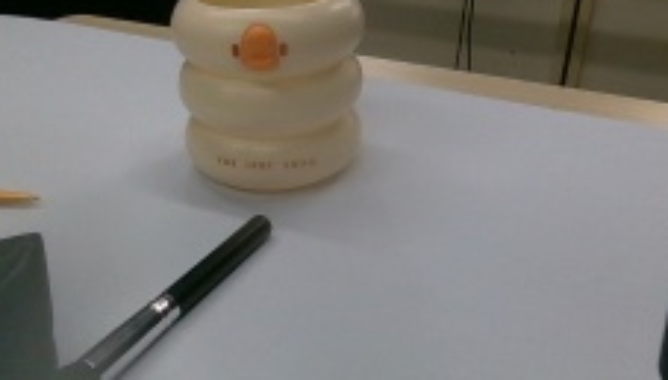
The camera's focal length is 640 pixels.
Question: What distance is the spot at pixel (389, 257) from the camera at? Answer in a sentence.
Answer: The distance between the lens and the spot at pixel (389, 257) is 30 cm.

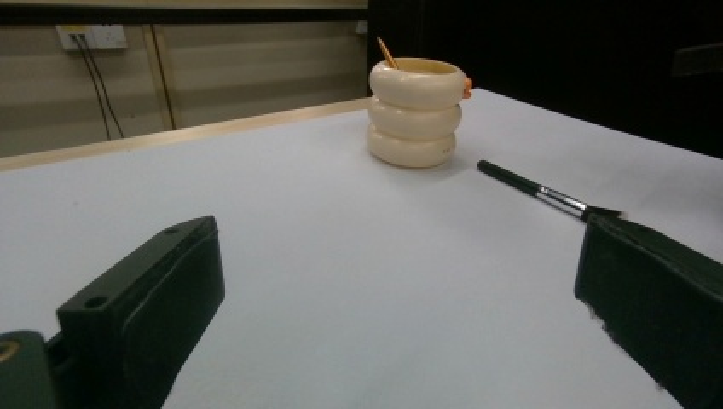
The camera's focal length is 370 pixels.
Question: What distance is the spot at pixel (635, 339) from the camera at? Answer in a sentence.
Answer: The distance between the lens and the spot at pixel (635, 339) is 8 cm.

